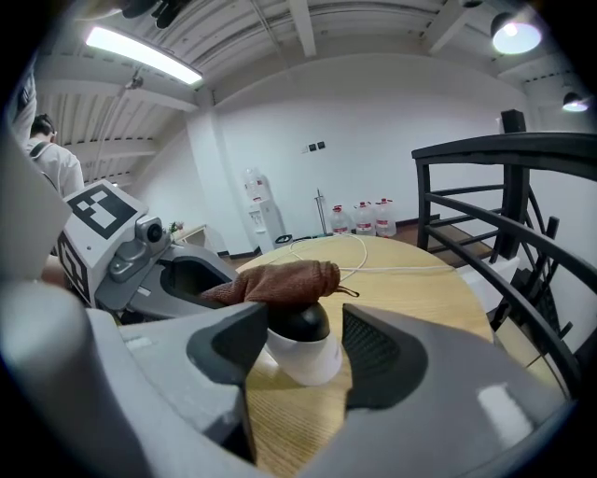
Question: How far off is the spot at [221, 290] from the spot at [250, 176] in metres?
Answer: About 1.84 metres, straight-line.

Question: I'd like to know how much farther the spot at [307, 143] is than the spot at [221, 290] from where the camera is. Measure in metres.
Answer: That's about 1.49 metres.

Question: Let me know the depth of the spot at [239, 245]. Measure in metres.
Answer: Roughly 2.17 metres.

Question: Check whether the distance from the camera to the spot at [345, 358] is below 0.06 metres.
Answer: no

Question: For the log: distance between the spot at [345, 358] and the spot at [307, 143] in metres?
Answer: It comes to 1.98 metres.

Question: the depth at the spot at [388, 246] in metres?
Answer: The depth is 0.34 metres.

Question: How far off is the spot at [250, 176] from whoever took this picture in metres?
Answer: The camera is 1.66 metres from the spot at [250, 176].

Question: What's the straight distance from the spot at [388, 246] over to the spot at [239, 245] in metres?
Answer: It's about 2.22 metres.

